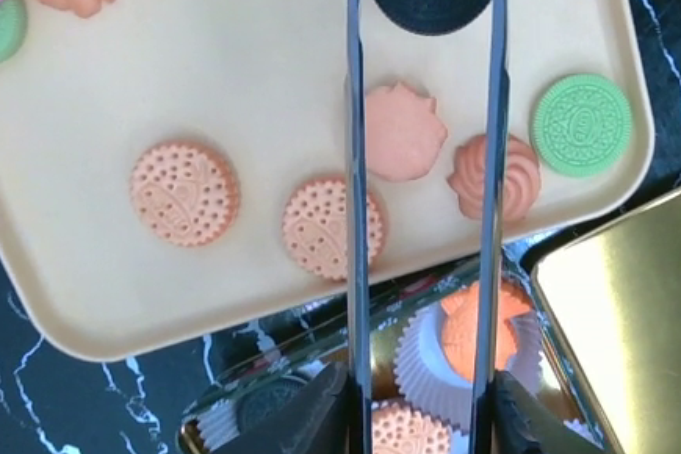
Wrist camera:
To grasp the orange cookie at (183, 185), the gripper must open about 4.9 cm.
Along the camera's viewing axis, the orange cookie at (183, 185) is 27.7 cm out.
